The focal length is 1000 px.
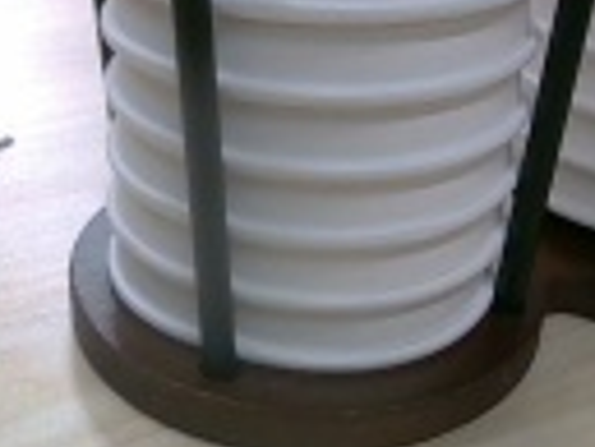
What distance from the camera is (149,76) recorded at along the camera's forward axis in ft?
0.59

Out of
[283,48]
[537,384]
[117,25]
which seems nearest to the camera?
[283,48]

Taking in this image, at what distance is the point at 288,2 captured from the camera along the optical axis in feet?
0.52

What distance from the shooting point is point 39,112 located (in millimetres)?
322

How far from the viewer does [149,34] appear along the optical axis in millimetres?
176

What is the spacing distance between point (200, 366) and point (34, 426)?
0.114 feet

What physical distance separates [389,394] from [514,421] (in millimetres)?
29

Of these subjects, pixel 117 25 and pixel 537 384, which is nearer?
pixel 117 25

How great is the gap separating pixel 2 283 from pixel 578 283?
13.5cm

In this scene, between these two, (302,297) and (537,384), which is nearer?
(302,297)

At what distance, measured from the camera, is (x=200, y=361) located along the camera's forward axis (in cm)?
19.6

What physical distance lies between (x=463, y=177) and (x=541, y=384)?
5.6 cm

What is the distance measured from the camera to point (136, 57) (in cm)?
17.9

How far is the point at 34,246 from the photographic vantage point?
0.25 m

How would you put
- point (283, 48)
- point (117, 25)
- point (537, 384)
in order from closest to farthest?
1. point (283, 48)
2. point (117, 25)
3. point (537, 384)

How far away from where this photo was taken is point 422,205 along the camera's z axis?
18.5 cm

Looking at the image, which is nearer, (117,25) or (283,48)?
(283,48)

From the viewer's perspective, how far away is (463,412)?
0.662 feet

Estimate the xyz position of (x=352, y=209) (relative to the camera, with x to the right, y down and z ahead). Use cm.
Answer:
(1.0, -0.3, 18.0)

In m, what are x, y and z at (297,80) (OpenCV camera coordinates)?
(0.000, -0.024, 0.166)

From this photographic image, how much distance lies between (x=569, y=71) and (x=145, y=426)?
0.11 metres

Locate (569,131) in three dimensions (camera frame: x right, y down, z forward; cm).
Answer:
(6.3, -2.2, 23.3)

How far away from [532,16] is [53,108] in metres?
0.18
